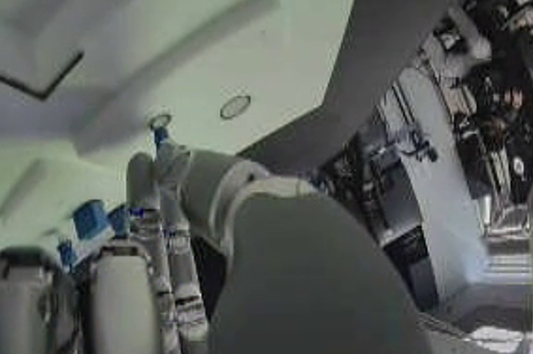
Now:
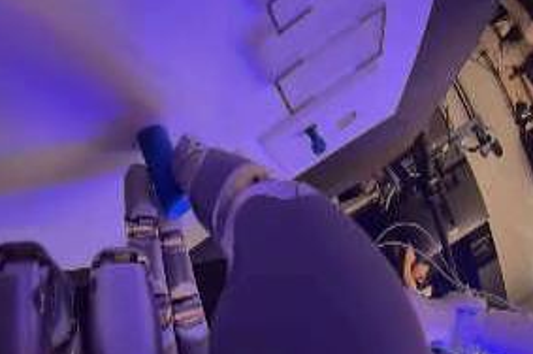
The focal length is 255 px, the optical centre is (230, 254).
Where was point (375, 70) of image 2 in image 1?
[274, 18]
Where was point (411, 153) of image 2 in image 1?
[346, 153]
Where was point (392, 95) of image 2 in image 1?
[315, 75]
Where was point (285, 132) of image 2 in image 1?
[112, 131]
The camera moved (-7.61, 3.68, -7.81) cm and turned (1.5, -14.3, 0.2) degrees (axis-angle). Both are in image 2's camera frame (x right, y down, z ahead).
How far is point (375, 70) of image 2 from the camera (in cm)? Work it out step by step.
Same point in image 1: (274, 18)
Lens distortion: too large to triangulate
Estimated depth: about 17.0 cm
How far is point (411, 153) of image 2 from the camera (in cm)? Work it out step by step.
Same point in image 1: (346, 153)
Lens distortion: too large to triangulate
Estimated depth: about 61.8 cm
